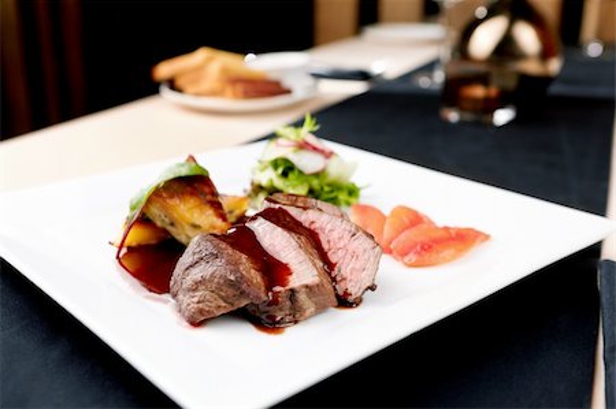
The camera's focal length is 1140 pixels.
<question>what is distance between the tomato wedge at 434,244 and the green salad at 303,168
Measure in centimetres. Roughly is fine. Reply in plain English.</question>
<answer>The distance is about 13 cm.</answer>
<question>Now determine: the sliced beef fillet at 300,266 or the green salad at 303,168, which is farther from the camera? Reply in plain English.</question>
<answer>That would be the green salad.</answer>
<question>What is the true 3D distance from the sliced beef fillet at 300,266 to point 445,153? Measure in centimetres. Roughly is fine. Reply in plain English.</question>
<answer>My estimate is 36 cm.</answer>
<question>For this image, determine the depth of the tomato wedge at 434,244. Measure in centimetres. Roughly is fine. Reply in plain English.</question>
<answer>The camera is 69 cm from the tomato wedge at 434,244.</answer>
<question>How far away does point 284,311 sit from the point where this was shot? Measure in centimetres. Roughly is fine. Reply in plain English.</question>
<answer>It's roughly 60 cm from the lens.</answer>
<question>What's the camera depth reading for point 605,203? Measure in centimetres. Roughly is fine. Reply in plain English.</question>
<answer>Roughly 82 cm from the viewpoint.</answer>
